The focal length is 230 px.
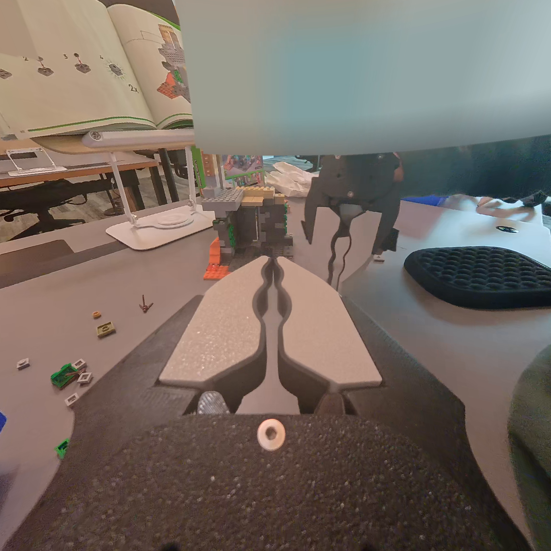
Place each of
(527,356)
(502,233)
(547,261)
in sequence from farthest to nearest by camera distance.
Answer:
1. (502,233)
2. (547,261)
3. (527,356)

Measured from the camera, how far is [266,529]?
0.123ft

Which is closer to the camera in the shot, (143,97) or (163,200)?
(143,97)

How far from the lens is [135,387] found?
0.201 feet

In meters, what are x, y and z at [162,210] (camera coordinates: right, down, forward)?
(-0.288, -0.166, 0.588)

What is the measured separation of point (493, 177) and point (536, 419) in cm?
27.2

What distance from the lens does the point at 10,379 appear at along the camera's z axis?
20.5 centimetres

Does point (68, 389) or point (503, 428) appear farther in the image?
point (68, 389)

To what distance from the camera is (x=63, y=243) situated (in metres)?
0.431

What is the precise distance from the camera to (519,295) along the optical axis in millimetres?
271

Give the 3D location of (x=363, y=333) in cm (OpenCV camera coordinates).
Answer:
(3.0, 2.0, 7.9)

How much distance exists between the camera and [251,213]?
1.271 ft

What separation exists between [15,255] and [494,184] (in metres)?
0.733

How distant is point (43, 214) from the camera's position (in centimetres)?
179.8

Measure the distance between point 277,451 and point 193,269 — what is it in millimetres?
334

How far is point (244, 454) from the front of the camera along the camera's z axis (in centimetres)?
4.6

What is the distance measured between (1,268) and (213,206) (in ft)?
1.163
